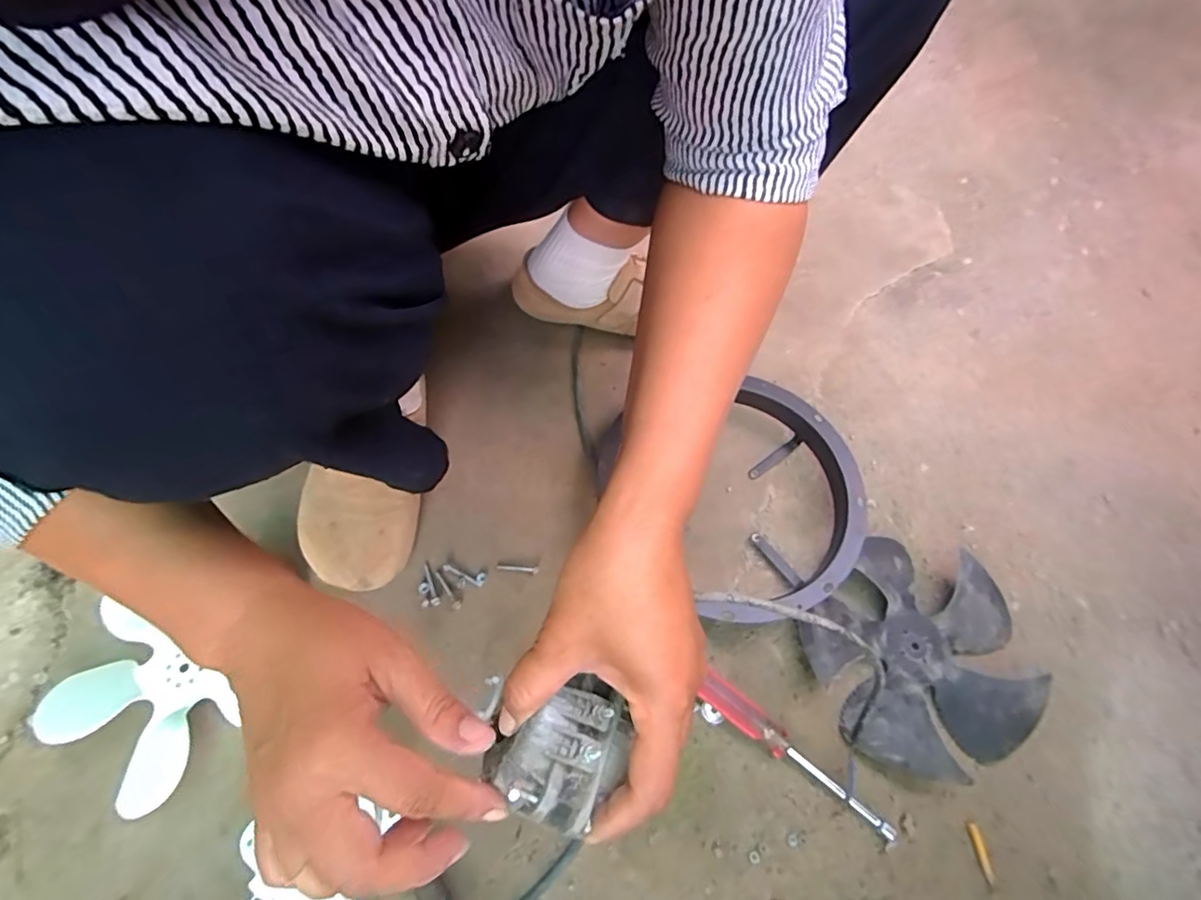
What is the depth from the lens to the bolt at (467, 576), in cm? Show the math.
Edges: (441, 567), (486, 579)
Physical span across the view ≈ 4.2 cm
Span in pixels = √((486 − 441)² + (579 − 567)²) = 47 px
Focal length ≈ 550 px
Depth = focal length × physical span ÷ span in pixels = 550 × 4.2 ÷ 47 = 49.1 cm
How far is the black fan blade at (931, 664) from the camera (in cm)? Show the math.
Edges: (866, 538), (998, 761)
Physical span across the view ≈ 22.1 cm
Span in pixels = √((998 − 866)² + (761 − 538)²) = 259 px
Depth = focal length × physical span ÷ span in pixels = 550 × 22.1 ÷ 259 = 46.9 cm
